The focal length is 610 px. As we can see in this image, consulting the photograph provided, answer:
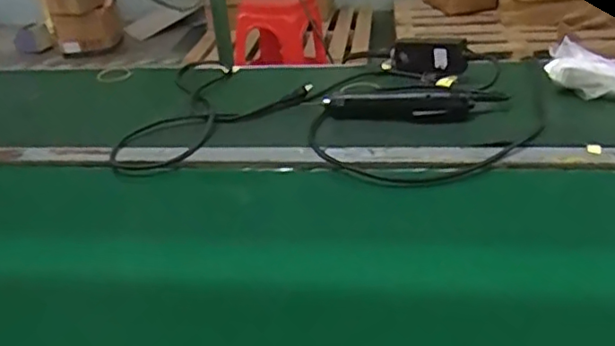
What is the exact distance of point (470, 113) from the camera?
84.7 cm

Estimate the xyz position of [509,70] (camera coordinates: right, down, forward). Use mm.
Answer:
(309, -157, 932)

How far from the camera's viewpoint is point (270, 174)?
0.777 metres

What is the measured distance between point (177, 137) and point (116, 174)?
3.77 inches

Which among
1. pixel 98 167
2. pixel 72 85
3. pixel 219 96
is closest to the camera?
pixel 98 167

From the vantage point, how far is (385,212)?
27.81 inches

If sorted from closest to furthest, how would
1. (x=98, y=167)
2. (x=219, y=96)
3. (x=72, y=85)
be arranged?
(x=98, y=167), (x=219, y=96), (x=72, y=85)

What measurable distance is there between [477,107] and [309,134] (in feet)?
0.776

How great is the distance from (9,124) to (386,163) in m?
0.697

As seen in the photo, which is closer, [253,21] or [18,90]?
[18,90]

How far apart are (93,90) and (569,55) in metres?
0.814

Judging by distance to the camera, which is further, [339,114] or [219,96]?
[219,96]

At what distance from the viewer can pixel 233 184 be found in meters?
0.805

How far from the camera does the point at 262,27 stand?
2.791 m

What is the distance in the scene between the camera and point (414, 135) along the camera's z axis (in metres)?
0.851

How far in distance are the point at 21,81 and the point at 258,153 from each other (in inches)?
18.72

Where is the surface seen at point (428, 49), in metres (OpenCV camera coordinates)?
(0.193, -0.198, 0.977)

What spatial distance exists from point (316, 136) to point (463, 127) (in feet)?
0.668

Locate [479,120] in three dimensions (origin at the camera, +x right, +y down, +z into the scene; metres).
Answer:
(0.239, -0.073, 0.847)

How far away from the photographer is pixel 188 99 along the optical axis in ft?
3.180

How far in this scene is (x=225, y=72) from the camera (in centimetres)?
109.6

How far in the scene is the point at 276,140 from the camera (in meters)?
0.869

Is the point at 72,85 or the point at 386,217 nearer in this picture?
the point at 386,217
